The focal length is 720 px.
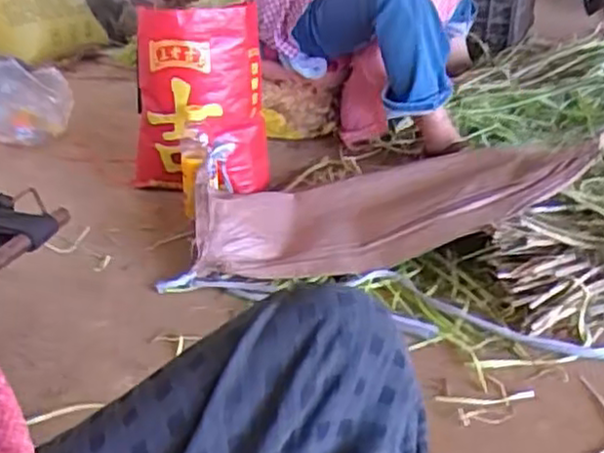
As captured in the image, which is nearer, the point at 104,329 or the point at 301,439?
the point at 301,439

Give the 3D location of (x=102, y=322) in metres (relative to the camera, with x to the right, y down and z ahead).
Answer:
(-0.306, 0.148, 1.081)

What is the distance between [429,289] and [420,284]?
25 millimetres

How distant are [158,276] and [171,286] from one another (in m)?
0.042

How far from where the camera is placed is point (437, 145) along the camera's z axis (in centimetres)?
169.0

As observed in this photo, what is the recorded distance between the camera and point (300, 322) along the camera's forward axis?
407mm

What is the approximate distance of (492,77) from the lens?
71.41 inches

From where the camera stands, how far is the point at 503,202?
48.44 inches

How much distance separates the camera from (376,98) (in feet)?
5.793

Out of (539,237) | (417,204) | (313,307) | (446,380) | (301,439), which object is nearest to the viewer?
(301,439)

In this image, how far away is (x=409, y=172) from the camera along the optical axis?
1383 mm

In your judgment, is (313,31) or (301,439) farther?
(313,31)

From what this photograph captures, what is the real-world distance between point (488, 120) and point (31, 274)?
1046 millimetres

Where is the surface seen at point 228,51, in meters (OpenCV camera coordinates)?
(-0.143, -0.342, 1.389)

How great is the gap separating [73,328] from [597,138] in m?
0.887

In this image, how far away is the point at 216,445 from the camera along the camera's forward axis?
367 millimetres

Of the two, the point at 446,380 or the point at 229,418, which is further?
the point at 446,380

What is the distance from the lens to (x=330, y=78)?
1.757 m

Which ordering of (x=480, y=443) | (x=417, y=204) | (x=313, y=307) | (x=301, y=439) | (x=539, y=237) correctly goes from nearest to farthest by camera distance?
(x=301, y=439), (x=313, y=307), (x=480, y=443), (x=539, y=237), (x=417, y=204)

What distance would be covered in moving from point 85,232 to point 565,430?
865mm

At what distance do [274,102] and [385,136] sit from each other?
30.9 cm

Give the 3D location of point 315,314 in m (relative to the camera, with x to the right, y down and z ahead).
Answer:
(0.007, 0.049, 0.408)

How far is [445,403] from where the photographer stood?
0.951 metres
